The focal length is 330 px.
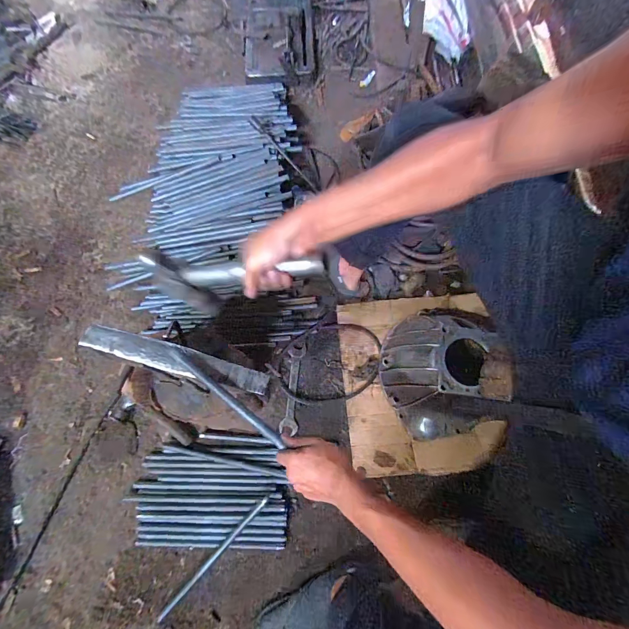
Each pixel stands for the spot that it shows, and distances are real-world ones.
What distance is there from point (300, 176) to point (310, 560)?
3.322 feet

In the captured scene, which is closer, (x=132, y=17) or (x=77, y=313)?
(x=77, y=313)

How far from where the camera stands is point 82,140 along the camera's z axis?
115.6cm

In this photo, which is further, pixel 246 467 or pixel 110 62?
pixel 110 62

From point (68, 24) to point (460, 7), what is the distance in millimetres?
1551

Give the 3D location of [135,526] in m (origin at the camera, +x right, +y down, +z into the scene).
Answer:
(-0.404, 0.478, 0.734)

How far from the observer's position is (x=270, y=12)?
3.890ft

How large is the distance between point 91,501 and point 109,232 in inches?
29.29

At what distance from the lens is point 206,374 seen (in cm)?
53.3

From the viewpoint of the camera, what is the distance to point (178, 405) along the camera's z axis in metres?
0.672

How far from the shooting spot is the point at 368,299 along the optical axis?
921 mm

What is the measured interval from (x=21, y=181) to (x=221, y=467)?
1172mm

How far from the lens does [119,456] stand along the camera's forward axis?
79.7 centimetres

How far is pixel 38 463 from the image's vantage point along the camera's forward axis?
31.18 inches

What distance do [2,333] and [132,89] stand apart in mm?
976

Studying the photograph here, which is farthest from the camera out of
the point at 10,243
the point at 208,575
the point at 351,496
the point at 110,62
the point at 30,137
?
the point at 110,62

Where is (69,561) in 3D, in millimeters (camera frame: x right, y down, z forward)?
(-554, 558, 734)

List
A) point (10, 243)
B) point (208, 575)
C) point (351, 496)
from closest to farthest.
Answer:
point (351, 496) < point (208, 575) < point (10, 243)

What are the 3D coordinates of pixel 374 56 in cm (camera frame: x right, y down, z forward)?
(22.3, -95.6, 120.6)

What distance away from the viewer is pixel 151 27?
136.1 centimetres

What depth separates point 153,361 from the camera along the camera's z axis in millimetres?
529

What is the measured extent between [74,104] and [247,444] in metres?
1.402

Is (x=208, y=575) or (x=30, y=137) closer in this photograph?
(x=208, y=575)
